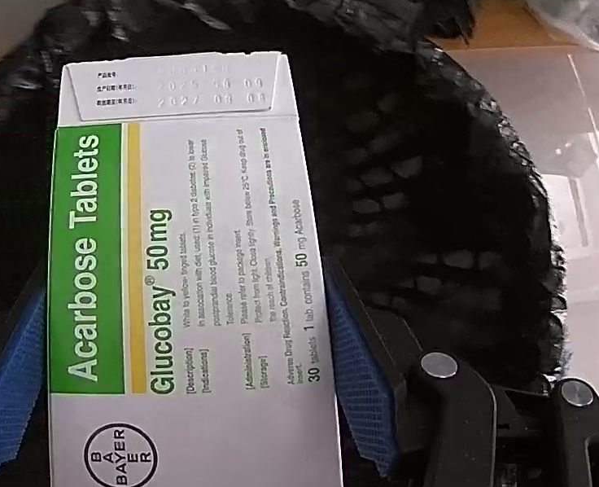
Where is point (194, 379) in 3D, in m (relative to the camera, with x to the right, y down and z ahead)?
(-0.020, 0.028, 0.099)

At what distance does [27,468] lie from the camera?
0.578 ft

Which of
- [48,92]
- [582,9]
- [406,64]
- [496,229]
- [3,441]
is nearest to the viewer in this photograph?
[3,441]

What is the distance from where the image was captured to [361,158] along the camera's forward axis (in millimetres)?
286

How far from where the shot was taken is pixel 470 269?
25.7cm

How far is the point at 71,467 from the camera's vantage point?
88 millimetres

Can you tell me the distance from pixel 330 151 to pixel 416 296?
10.4 cm

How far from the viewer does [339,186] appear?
0.321 metres

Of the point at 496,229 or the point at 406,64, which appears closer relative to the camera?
the point at 406,64

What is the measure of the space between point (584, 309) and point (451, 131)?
44.1 centimetres

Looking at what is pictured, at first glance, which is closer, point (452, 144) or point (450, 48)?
point (452, 144)

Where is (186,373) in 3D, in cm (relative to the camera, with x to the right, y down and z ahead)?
(-2.2, 2.7, 9.9)

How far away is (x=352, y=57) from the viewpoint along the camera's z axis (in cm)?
22.2

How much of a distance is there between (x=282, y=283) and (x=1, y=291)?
0.528ft

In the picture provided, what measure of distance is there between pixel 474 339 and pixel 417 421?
0.189 m

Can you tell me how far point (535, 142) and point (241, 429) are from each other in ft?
1.844

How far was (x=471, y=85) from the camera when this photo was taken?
0.698 ft

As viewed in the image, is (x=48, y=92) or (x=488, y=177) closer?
(x=48, y=92)

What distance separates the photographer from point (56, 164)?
105 millimetres

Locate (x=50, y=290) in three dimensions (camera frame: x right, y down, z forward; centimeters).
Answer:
(-5.2, 1.1, 9.6)

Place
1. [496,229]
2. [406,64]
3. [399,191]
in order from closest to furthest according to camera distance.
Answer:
1. [406,64]
2. [496,229]
3. [399,191]

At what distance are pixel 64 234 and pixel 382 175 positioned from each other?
21.4 centimetres

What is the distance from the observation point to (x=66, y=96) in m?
0.110
